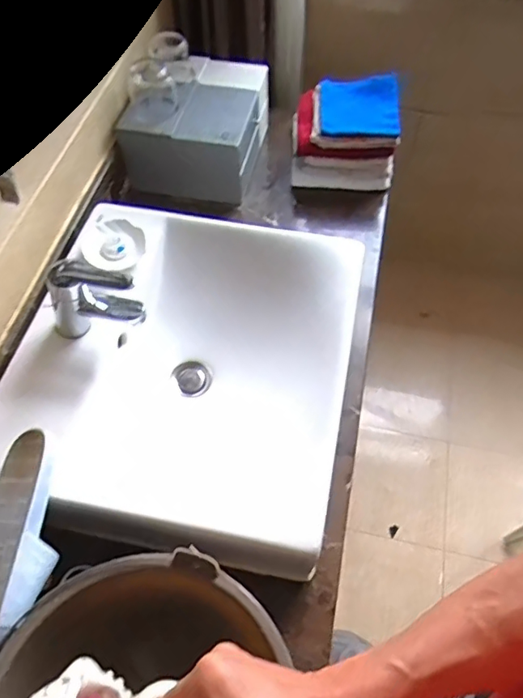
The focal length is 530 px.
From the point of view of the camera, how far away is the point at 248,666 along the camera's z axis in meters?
0.36

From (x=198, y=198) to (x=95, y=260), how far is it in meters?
0.37

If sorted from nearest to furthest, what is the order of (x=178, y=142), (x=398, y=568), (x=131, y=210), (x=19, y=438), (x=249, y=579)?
(x=19, y=438), (x=249, y=579), (x=131, y=210), (x=178, y=142), (x=398, y=568)

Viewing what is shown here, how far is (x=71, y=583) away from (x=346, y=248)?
548 mm

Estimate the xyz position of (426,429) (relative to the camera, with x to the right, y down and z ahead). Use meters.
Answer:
(0.483, 0.236, 1.547)

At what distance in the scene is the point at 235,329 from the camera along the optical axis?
82.7 centimetres

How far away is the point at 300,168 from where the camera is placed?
3.476ft

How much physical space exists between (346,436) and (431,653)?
419mm

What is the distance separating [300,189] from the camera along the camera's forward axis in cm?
107.0

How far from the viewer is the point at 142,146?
1005mm

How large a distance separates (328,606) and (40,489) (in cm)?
37.2

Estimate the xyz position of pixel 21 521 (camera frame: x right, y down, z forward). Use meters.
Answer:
(-0.246, 0.176, 0.541)

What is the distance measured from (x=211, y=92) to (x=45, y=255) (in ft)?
1.54

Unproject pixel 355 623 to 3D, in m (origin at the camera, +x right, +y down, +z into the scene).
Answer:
(0.223, 0.653, 1.259)

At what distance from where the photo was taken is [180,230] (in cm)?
82.8

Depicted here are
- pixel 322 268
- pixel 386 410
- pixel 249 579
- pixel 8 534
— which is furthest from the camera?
pixel 386 410

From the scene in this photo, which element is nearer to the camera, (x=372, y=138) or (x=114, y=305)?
(x=114, y=305)

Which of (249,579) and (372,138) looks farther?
(372,138)

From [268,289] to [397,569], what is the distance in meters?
0.89

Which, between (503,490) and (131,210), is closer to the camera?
(131,210)

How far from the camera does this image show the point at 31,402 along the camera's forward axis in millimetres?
678

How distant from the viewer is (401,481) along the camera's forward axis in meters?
1.39

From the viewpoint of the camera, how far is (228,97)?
103.8 cm
